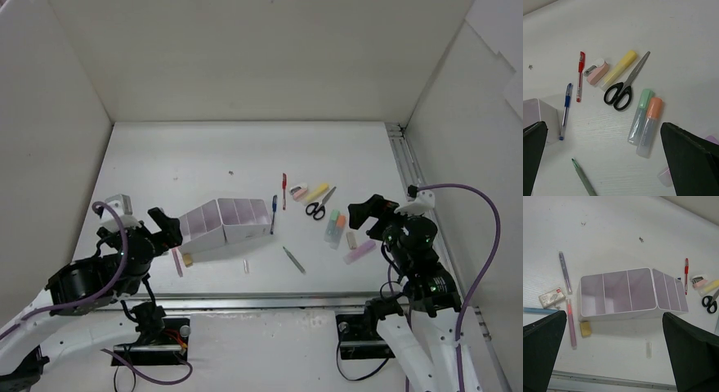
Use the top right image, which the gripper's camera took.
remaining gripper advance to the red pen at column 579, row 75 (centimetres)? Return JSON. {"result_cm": 29.9}
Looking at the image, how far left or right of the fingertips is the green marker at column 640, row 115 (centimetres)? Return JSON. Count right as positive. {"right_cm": 7.5}
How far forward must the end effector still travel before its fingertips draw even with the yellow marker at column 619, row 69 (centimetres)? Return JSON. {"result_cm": 26.7}
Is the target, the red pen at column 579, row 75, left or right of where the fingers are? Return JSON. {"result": "left"}
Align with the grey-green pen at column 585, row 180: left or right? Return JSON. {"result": "left"}
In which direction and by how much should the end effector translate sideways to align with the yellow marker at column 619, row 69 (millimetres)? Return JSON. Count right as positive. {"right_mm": 37}
